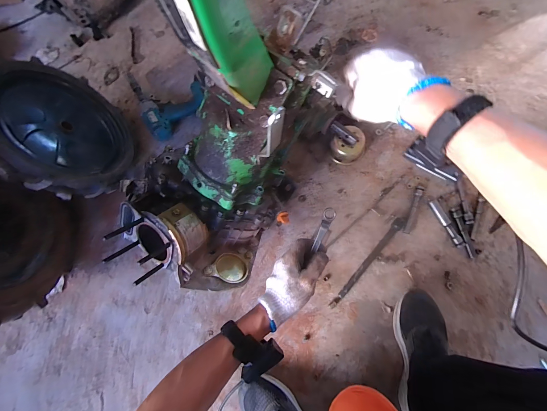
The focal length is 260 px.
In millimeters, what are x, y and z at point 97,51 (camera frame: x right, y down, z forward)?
(-561, -491, 841)

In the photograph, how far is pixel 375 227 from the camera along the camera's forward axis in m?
0.69

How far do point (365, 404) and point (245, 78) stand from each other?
0.52m

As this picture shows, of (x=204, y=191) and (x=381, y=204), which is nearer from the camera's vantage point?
(x=204, y=191)

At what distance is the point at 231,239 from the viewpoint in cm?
57.1

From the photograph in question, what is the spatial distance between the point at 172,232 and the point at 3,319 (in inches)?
17.77

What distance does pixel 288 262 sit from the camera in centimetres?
44.5

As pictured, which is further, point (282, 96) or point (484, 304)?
point (484, 304)

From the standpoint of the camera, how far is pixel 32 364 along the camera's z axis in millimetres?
676

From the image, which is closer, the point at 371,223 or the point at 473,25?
the point at 371,223

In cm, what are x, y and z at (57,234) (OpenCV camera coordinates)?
(-54.0, 7.3, 66.2)

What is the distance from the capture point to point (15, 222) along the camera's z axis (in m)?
0.62

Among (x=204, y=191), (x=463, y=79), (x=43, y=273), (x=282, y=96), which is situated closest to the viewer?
(x=282, y=96)

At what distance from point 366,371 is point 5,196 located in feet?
3.10

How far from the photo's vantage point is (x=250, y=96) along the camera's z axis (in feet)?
1.14

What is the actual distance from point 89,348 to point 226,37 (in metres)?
0.78

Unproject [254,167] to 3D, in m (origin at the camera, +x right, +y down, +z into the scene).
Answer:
(-0.034, -0.066, 0.458)

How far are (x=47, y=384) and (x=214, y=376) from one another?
1.941ft

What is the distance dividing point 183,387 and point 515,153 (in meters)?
0.45

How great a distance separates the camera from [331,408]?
408mm

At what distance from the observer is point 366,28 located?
2.757 feet

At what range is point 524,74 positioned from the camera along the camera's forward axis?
794 mm

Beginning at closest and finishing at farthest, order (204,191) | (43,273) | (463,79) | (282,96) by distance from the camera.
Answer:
(282,96) < (204,191) < (43,273) < (463,79)
